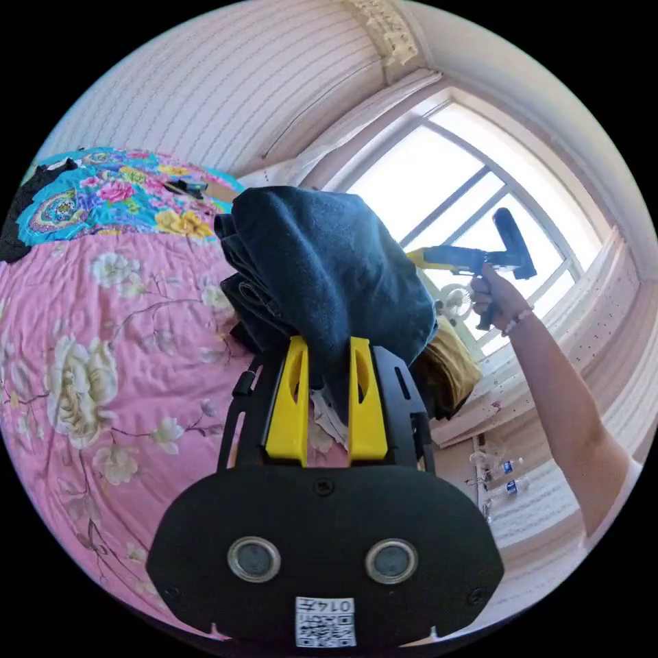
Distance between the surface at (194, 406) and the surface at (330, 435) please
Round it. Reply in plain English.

~37cm

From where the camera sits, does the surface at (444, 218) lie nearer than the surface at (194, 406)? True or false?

false

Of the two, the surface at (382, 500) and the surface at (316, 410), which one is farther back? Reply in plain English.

That would be the surface at (316, 410).

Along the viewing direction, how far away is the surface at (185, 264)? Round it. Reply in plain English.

Somewhere near 51cm.

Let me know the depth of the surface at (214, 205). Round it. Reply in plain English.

89cm or so.

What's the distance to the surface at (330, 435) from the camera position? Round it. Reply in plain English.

Close to 52cm.

